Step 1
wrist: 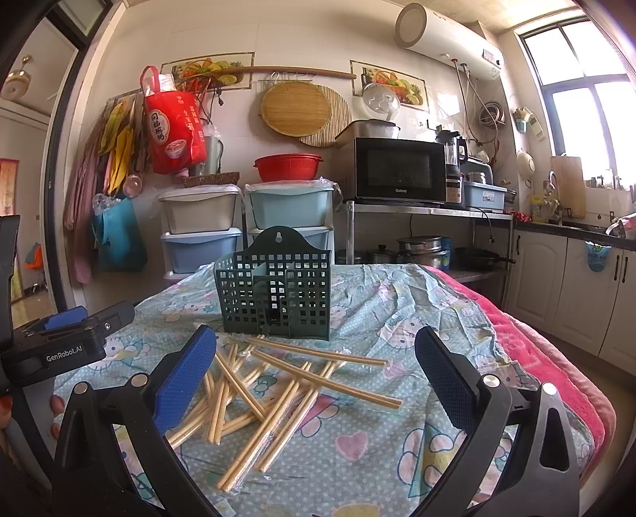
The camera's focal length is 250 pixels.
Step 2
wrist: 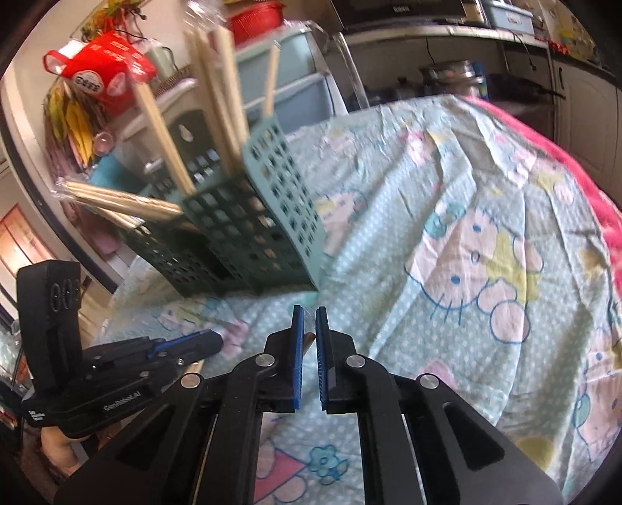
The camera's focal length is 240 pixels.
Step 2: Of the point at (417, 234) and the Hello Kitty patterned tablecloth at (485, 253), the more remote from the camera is the point at (417, 234).
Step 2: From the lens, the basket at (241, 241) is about 16.5 centimetres away.
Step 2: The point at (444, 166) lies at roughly 22.3 centimetres from the camera.
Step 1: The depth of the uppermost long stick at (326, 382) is 22.5 centimetres.
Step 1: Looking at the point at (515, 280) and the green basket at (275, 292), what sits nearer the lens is the green basket at (275, 292).
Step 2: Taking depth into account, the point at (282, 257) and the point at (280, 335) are 8.3 centimetres apart.
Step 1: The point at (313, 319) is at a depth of 34.8 centimetres.
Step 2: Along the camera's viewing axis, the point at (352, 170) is 28.9 centimetres out.
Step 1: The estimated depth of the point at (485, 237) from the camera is 140.6 centimetres.
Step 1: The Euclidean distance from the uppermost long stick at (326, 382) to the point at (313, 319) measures 12.9 centimetres.
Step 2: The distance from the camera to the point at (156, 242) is 18.6 centimetres.
